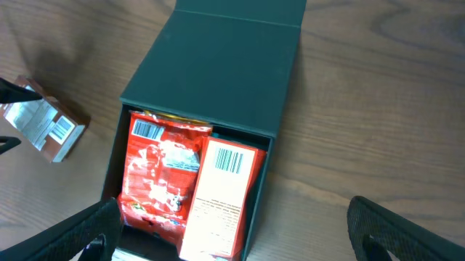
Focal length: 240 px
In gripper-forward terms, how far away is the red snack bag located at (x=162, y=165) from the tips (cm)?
18.2 cm
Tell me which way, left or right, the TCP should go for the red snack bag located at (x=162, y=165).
Left
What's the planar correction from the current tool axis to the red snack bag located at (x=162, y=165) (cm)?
Left 8.8 cm / down 9.6 cm
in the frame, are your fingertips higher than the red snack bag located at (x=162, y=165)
No
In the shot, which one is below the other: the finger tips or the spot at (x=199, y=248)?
The spot at (x=199, y=248)
